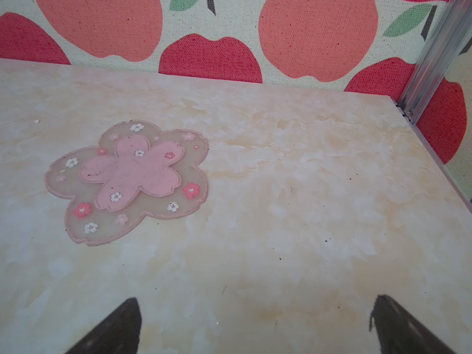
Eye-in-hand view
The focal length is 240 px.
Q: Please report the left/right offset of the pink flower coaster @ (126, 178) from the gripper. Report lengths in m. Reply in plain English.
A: The side-to-side move that centers the gripper on the pink flower coaster @ (126, 178) is 0.129m to the left.
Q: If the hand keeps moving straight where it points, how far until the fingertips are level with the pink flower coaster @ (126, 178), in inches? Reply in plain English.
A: Projected onto the approach axis, the distance from the fingertips to the pink flower coaster @ (126, 178) comes to 5.8in.
